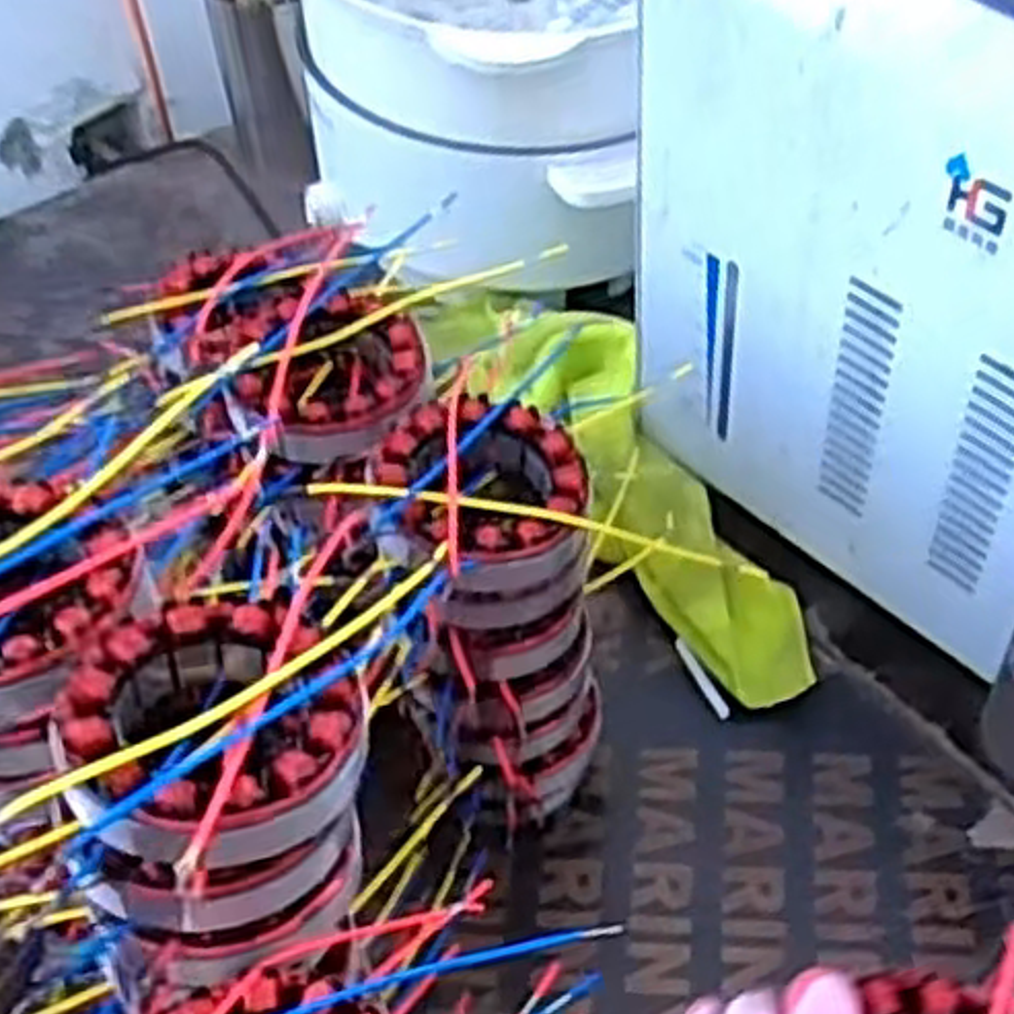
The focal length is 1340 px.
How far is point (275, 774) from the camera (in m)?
0.37
